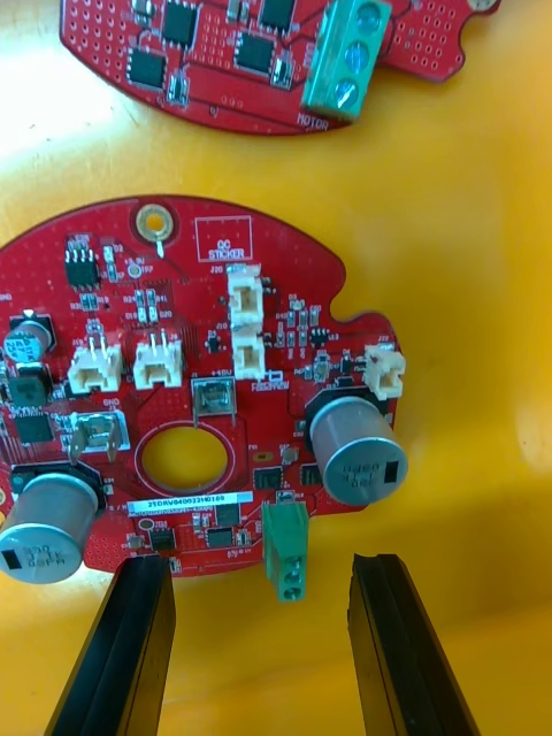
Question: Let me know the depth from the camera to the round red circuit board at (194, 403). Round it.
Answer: The depth is 9cm.

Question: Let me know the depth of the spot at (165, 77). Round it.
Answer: The depth is 8cm.

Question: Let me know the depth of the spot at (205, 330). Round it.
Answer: The depth is 8cm.

